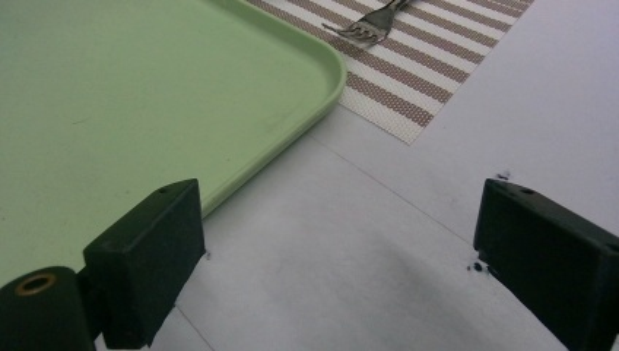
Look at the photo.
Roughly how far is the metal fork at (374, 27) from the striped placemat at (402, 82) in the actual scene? 2.1 inches
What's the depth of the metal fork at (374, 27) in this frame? 8.3 inches
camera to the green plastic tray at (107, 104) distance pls 6.6 inches
